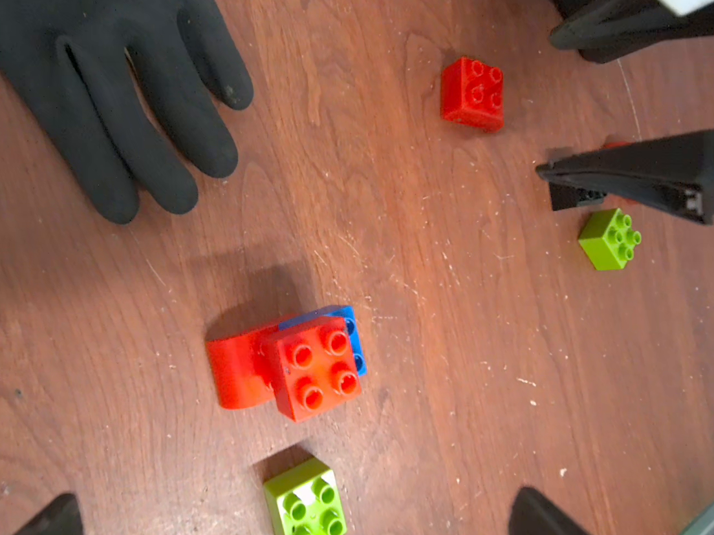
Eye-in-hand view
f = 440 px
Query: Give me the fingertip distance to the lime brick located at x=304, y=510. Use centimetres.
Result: Straight-line range from the fingertips to the lime brick located at x=304, y=510: 12.9cm.
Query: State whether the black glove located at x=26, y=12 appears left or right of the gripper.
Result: With the gripper as reference, the black glove located at x=26, y=12 sits to the left.
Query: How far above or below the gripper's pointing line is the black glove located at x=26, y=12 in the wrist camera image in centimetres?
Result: In the eye-in-hand camera, the up/down gap between the gripper's aim and the black glove located at x=26, y=12 is 9.1cm up.
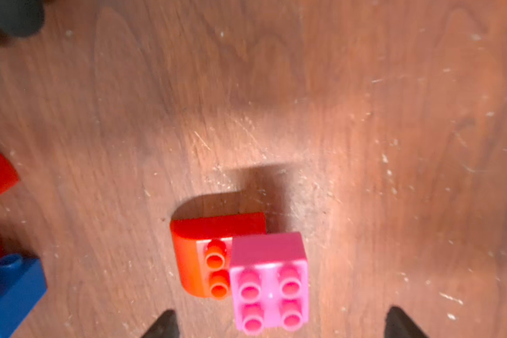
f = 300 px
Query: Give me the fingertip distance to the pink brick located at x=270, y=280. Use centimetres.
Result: Straight-line range from the fingertips to the pink brick located at x=270, y=280: 3.0cm.
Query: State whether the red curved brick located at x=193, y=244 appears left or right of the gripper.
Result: With the gripper as reference, the red curved brick located at x=193, y=244 sits to the left.
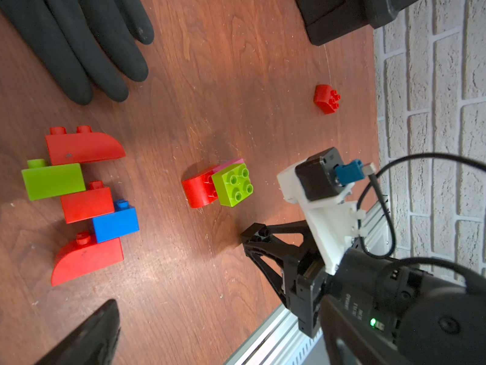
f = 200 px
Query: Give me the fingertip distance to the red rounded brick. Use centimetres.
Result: Straight-line range from the fingertips to the red rounded brick: 13.9cm.
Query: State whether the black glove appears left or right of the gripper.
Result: With the gripper as reference, the black glove sits to the left.
